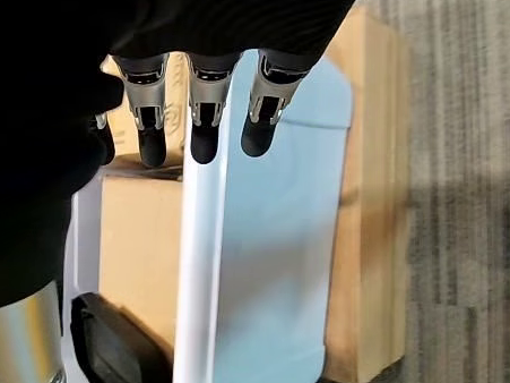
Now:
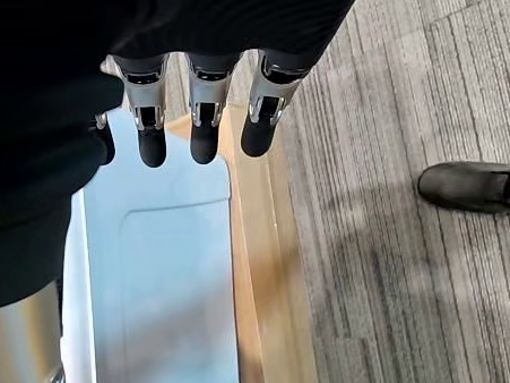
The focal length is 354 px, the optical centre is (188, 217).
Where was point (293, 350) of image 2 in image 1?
[387, 309]
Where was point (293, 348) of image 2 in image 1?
[388, 306]
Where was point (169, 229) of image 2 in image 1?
[289, 147]
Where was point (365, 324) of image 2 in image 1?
[478, 292]
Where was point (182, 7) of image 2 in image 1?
on the gripper
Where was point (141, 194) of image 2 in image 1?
hidden
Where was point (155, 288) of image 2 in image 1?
[268, 211]
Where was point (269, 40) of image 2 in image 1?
on the gripper
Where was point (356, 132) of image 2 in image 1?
out of view
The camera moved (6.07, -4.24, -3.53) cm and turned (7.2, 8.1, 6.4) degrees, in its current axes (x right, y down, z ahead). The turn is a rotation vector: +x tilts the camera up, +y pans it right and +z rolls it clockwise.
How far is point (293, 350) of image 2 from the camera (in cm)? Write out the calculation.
Same point in image 1: (387, 309)
Lens distortion: small
Without the rotation = (387, 309) rotated by (-7.2, -8.1, -6.4) degrees = (342, 330)
Disparity in x = 342 − 293 = 49 px
Pixels from centre = 342 − 188 = 154 px
Depth = (focal length × move right − pixels from centre × move ahead) / disparity = (354 × 6.07 − 154 × (-3.53)) / 49 = (2148.78 − (-543.62)) / 49 = 2692.4 / 49 = 54.9 cm
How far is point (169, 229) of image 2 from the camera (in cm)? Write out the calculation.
Same point in image 1: (289, 147)
Lens distortion: small
Without the rotation = (289, 147) rotated by (-7.2, -8.1, -6.4) degrees = (230, 186)
Disparity in x = 230 − 169 = 61 px
Pixels from centre = 230 − 188 = 42 px
Depth = (focal length × move right − pixels from centre × move ahead) / disparity = (354 × 6.07 − 42 × (-3.53)) / 61 = (2148.78 − (-148.26)) / 61 = 2297.04 / 61 = 37.7 cm
